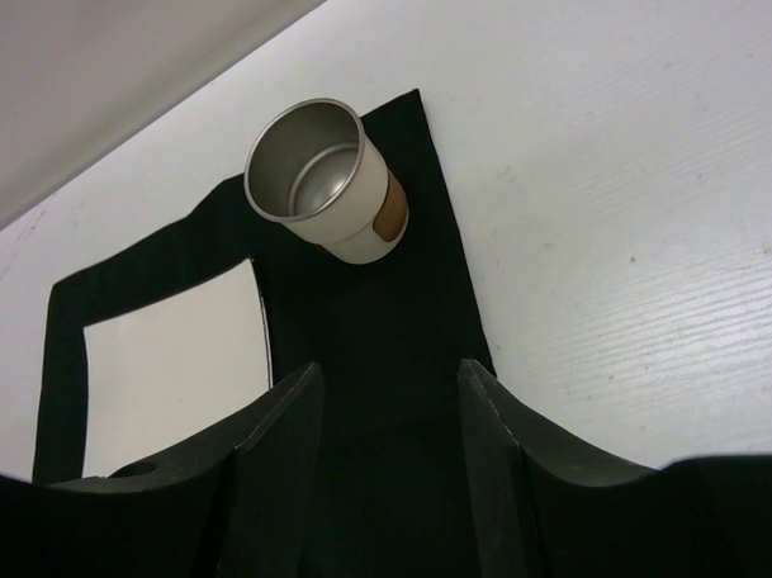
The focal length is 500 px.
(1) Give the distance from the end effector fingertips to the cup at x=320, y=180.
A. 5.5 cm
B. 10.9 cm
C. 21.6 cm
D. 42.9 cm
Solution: C.
